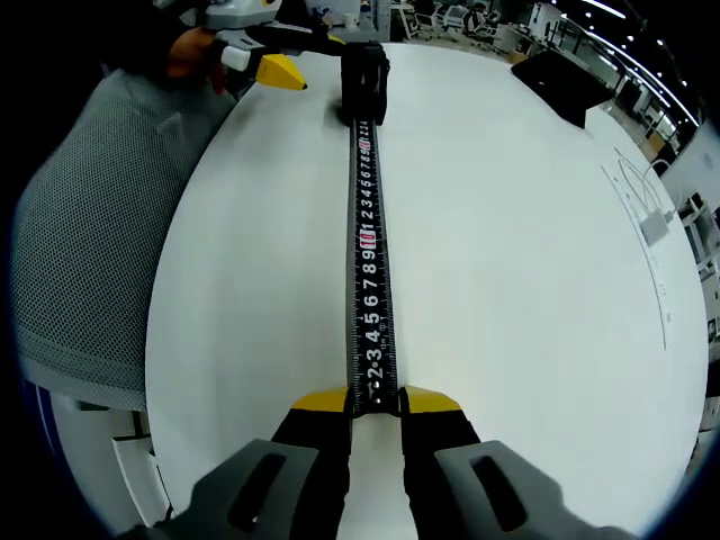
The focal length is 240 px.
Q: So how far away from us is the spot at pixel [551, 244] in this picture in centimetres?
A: 16.1 cm
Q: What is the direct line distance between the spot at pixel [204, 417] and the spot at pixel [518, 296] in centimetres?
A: 24.2 cm
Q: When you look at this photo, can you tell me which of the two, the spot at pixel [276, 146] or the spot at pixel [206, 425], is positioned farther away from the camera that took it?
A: the spot at pixel [276, 146]
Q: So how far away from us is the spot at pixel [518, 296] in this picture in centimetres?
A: 14.6 cm
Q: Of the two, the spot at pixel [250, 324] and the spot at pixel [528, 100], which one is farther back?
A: the spot at pixel [528, 100]
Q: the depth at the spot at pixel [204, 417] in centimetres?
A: 11.8 cm
